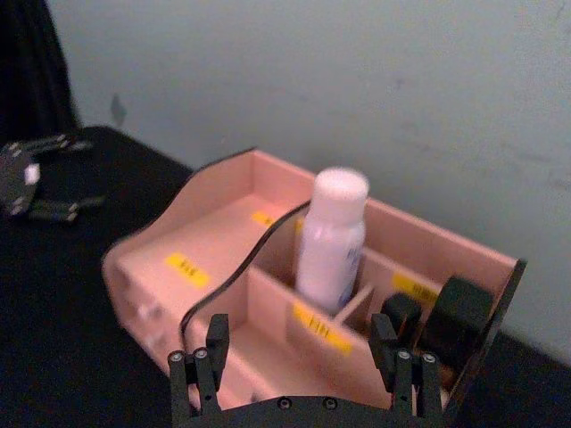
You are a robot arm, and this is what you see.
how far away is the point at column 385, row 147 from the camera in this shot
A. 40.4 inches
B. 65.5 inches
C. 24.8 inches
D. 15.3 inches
D

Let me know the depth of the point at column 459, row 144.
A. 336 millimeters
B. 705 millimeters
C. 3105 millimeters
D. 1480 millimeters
A

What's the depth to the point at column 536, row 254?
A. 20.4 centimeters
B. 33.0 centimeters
B

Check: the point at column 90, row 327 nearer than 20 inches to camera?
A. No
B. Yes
B

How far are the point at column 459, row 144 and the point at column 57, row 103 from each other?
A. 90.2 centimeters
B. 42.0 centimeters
A

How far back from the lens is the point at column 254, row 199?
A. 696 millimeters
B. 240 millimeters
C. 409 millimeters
C

